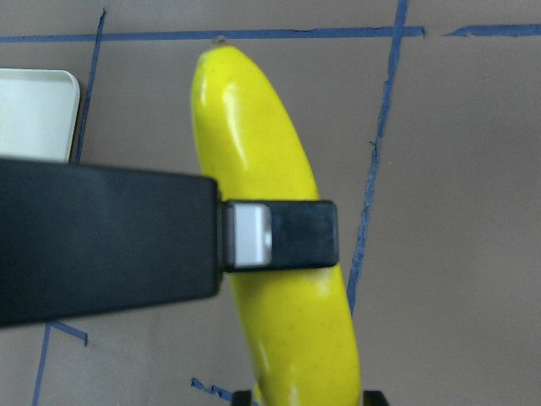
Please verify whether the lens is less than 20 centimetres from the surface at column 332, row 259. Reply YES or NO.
YES

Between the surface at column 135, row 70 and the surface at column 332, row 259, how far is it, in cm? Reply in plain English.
The distance separating the surface at column 332, row 259 and the surface at column 135, row 70 is roughly 47.4 centimetres.

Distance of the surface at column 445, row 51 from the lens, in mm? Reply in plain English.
The camera is separated from the surface at column 445, row 51 by 358 millimetres.

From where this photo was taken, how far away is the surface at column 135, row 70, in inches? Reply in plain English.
From the viewpoint of this photo, the surface at column 135, row 70 is 20.0 inches away.

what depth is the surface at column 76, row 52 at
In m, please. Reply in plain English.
The surface at column 76, row 52 has a depth from the camera of 0.554 metres.

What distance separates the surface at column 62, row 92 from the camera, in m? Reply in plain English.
The surface at column 62, row 92 lies at roughly 0.556 metres from the camera.

